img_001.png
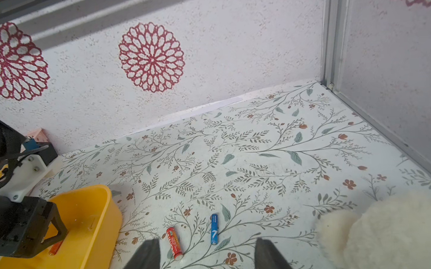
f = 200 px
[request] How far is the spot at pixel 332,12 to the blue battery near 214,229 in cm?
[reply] About 52.3 centimetres.
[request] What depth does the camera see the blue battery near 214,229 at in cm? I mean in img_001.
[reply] 30.5 centimetres from the camera.
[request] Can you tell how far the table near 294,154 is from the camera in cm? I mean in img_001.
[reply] The camera is 38.8 centimetres from the table near 294,154.
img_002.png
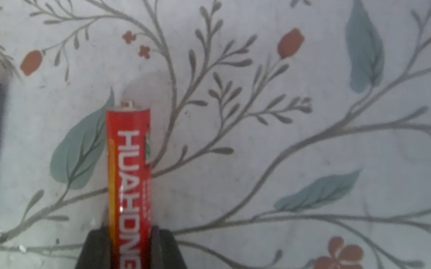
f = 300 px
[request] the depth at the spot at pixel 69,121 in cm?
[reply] Maybe 9.0 centimetres.
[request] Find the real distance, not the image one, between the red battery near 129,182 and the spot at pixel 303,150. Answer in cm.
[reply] Roughly 5.8 centimetres.
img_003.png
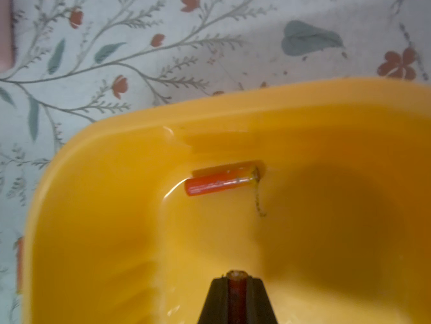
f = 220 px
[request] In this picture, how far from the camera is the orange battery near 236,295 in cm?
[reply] Estimated at 8.0 centimetres.
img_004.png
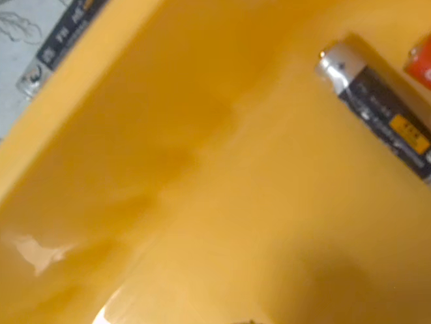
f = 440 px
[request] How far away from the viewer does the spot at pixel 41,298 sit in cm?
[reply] 11.0 centimetres or so.
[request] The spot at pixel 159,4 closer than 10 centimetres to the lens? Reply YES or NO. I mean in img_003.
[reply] NO
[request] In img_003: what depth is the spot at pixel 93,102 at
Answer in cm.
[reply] 18.1 centimetres.
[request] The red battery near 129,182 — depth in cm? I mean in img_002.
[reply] About 8.6 centimetres from the camera.
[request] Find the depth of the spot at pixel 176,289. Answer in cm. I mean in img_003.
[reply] It's 13.3 centimetres away.
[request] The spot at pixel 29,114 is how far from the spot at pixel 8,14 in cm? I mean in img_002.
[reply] Looks like 3.2 centimetres.
